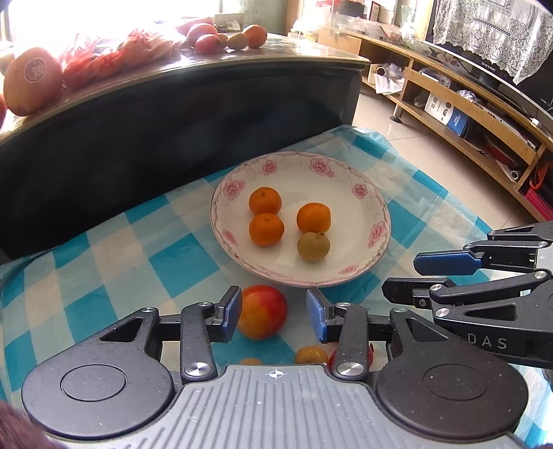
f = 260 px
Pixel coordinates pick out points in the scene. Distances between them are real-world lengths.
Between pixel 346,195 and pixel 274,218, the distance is 100 millimeters.
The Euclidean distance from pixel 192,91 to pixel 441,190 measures 336 millimeters.
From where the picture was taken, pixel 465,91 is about 705 millimeters away.
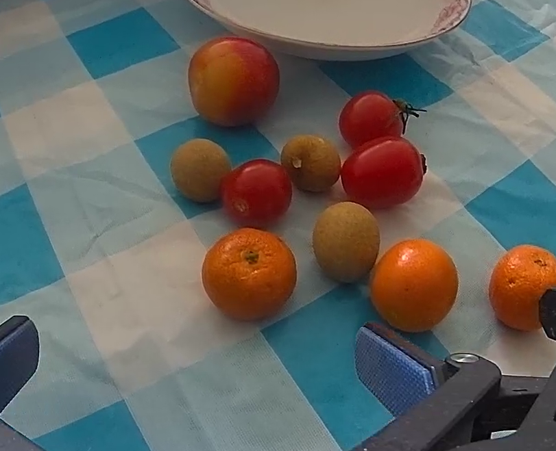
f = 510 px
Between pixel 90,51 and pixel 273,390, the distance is 214 millimeters.
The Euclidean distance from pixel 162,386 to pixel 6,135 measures 151 millimeters.
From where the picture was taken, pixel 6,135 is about 227 millimeters away.
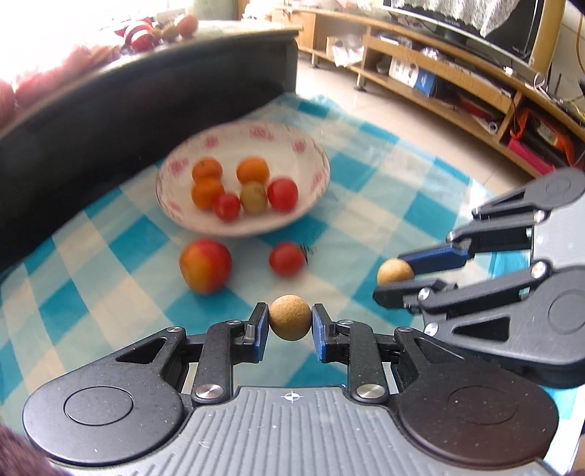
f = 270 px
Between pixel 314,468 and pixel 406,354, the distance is 53 millimeters.
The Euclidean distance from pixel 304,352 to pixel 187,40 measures 369 millimeters.
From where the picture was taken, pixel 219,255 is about 201 millimeters away.
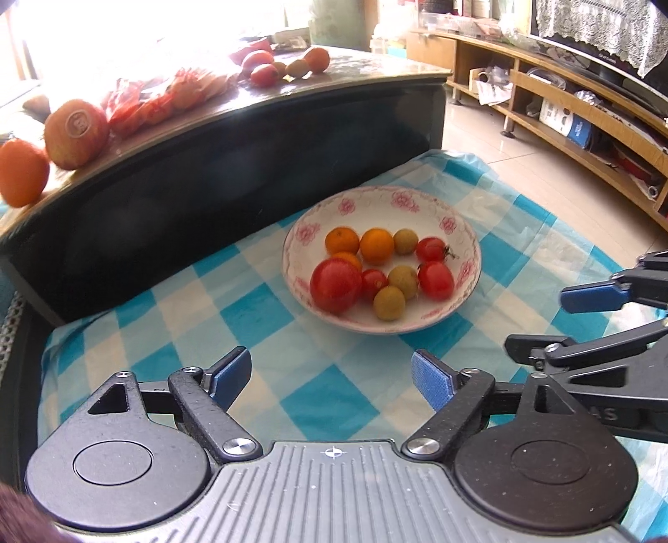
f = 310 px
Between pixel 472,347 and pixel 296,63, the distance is 347 millimeters.
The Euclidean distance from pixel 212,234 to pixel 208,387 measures 261 millimeters.
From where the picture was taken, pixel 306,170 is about 336 millimeters away.
